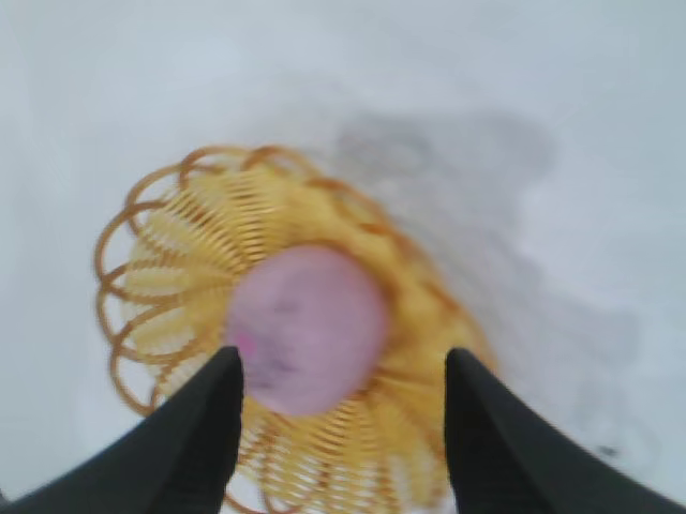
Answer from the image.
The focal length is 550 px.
- closer: point [477, 50] or point [230, 450]: point [230, 450]
- point [235, 19] camera range: 25.0 cm
- point [191, 39] distance to camera: 25.4 cm
- point [218, 90] distance from lens: 25.2 cm
- depth to point [530, 367]: 23.4 cm
